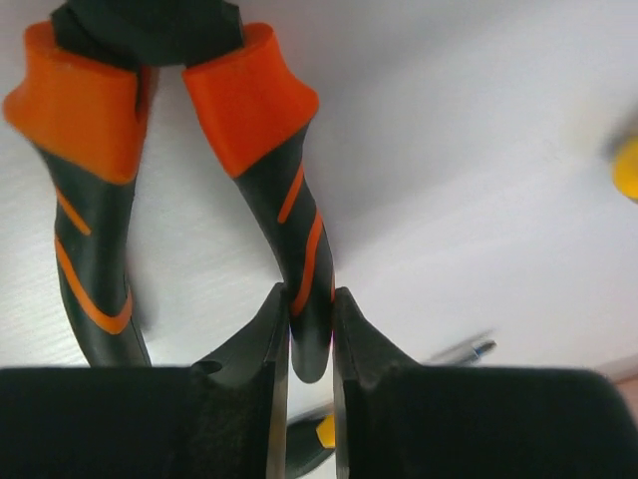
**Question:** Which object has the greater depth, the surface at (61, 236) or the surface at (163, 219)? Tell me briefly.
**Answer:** The surface at (163, 219), I'd say.

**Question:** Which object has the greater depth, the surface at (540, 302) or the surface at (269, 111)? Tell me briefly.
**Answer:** The surface at (540, 302), I'd say.

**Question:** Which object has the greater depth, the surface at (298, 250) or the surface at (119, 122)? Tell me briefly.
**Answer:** The surface at (298, 250), I'd say.

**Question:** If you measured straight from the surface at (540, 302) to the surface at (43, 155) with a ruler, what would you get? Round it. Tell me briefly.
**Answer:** Straight line: 9 in.

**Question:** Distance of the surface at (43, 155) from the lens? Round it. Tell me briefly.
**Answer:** 3 in, roughly.

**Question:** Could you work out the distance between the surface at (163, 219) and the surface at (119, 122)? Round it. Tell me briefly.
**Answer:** Around 2 in.

